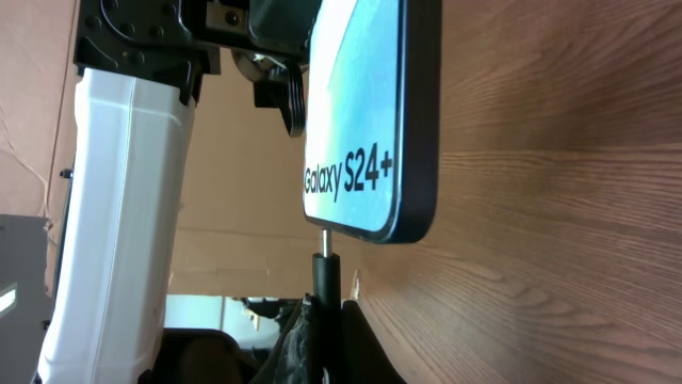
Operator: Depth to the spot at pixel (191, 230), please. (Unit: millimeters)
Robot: 761 millimeters.
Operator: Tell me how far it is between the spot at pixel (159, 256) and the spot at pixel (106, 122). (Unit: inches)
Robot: 3.3 inches.
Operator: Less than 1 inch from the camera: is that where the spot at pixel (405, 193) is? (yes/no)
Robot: No.
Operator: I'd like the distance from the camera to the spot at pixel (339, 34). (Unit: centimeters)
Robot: 9.1 centimeters.
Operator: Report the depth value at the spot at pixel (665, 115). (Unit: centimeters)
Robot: 29.1 centimeters.
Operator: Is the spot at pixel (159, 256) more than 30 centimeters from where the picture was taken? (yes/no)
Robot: No.
